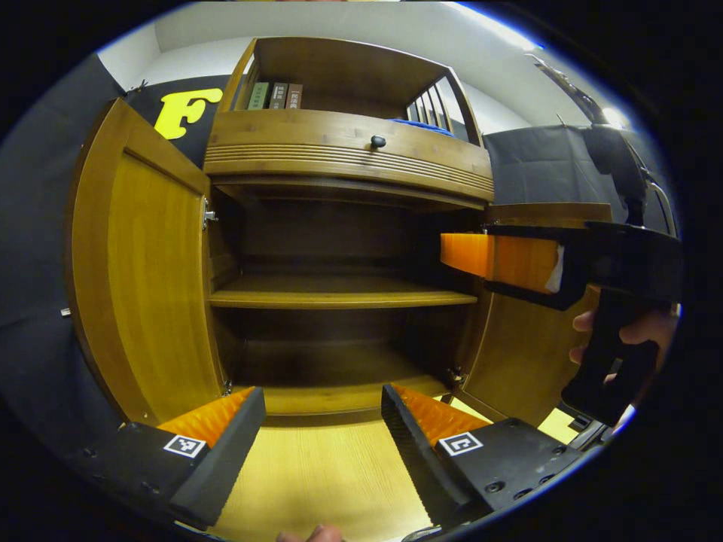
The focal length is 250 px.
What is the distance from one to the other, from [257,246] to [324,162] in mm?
414

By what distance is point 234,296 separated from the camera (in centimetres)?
38.6

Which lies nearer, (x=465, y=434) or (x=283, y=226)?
(x=465, y=434)

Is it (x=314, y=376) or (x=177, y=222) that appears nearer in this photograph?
(x=177, y=222)

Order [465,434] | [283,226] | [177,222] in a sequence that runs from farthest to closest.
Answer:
[283,226] > [177,222] > [465,434]

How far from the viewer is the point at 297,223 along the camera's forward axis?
0.693 m

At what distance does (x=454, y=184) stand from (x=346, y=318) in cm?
60.1

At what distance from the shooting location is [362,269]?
77.9 cm

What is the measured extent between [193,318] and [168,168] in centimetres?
24.2

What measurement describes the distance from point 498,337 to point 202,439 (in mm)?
534

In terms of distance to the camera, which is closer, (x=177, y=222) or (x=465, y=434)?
(x=465, y=434)

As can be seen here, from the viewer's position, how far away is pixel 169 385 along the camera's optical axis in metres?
0.171

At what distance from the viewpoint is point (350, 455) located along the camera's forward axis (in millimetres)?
408

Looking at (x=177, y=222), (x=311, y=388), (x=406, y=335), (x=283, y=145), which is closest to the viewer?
(x=177, y=222)

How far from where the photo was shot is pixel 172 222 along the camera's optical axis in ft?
0.688

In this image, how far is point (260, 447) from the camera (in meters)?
0.390

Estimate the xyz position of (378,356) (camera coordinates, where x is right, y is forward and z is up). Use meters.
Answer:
(0.065, 0.761, -0.322)

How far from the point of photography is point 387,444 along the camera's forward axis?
448mm

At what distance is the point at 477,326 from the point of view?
0.502 metres

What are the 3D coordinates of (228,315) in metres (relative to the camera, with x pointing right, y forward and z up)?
(-0.311, 0.498, -0.120)

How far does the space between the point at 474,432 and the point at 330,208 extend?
0.725m

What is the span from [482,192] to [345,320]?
626 millimetres

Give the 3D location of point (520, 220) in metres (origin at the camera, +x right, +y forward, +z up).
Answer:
(0.316, 0.390, 0.110)
